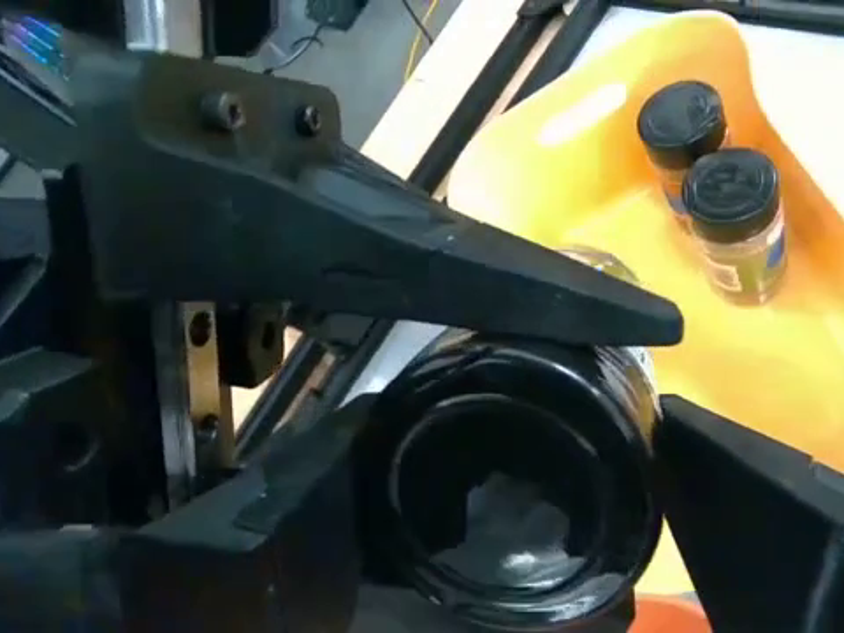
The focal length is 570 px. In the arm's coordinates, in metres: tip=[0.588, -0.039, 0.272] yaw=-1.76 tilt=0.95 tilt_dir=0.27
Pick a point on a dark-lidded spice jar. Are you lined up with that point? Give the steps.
Dark-lidded spice jar: at (502, 463)
Where the gripper would land if lowered straight down: (522, 414)
Gap right in the image ≈ 0.007 m (measured in the arm's xy plane; from this camera angle, the point appears left of the landing spot)
Gap up in the image ≈ -0.014 m
Image right, in the arm's axes = (cos(yaw), sin(yaw)) = (cos(-1.76), sin(-1.76)) = (-0.188, -0.982)
Image up, in the arm's axes = (-sin(yaw), cos(yaw)) = (0.982, -0.188)
Move = gap right · image right + gap up · image up = 0.007 · (-0.188, -0.982) + (-0.014) · (0.982, -0.188) = (-0.015, -0.004) m
Target = tip + move = (0.588, -0.039) + (-0.015, -0.004) = (0.573, -0.043) m
Length of the move = √((-0.015)² + (-0.004)²) = 0.016 m
Lined up (within 0.02 m)? 0.016 < 0.02, so yes
